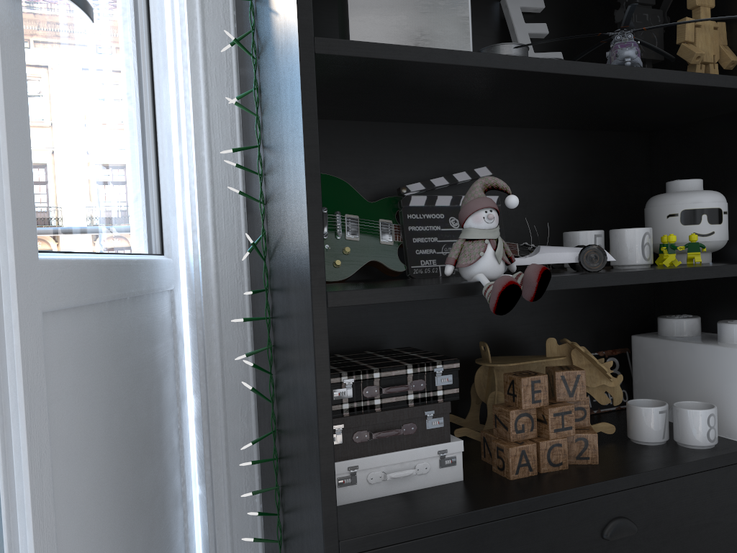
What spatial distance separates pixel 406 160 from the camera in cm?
117

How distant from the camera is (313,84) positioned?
752 mm

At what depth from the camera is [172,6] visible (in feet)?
3.74

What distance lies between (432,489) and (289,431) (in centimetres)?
23

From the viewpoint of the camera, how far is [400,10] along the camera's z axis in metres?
0.85

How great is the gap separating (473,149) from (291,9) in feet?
1.81

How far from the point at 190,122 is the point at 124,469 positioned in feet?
1.85

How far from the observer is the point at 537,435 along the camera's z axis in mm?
1006

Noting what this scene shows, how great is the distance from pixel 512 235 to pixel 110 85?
2.51ft

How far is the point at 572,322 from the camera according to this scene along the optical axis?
1.32 meters

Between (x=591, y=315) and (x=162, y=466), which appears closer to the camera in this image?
(x=162, y=466)

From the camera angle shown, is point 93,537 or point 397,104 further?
point 397,104

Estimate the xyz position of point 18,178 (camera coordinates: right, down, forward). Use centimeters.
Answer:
(-33, -10, 60)

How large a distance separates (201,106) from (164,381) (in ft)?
1.52

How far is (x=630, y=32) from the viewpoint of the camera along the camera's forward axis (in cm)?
108

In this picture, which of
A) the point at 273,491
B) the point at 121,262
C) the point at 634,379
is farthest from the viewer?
the point at 634,379

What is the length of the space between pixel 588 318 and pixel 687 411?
0.32m

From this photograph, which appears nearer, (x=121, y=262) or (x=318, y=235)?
(x=318, y=235)

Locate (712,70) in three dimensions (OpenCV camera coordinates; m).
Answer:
(0.64, -0.39, 1.19)

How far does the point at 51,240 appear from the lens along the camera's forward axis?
27.4 inches

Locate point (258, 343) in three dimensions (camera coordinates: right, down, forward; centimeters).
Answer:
(-18, 10, 104)

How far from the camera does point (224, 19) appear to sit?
1069 mm

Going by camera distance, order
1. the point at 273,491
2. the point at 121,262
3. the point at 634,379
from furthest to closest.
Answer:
the point at 634,379, the point at 273,491, the point at 121,262
